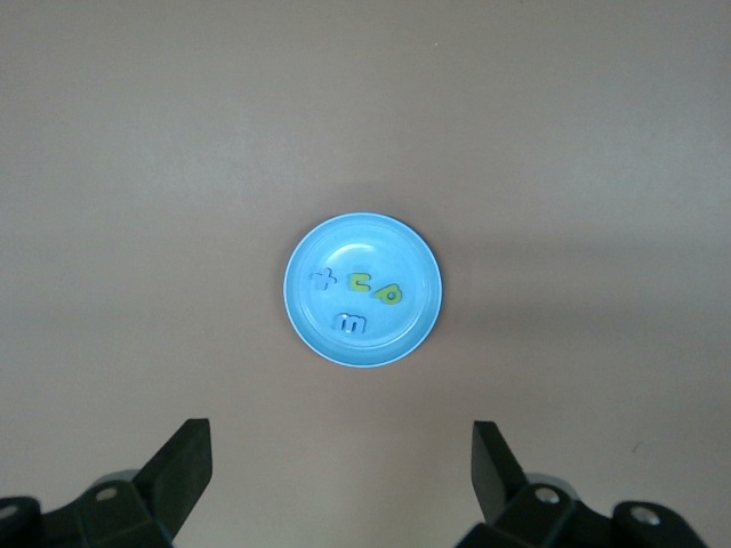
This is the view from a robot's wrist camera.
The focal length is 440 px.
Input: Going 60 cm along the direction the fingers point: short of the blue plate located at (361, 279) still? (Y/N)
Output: N
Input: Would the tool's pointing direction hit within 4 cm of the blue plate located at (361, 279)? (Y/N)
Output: Y
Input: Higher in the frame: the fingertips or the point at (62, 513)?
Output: the fingertips
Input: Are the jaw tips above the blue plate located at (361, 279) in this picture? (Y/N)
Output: N
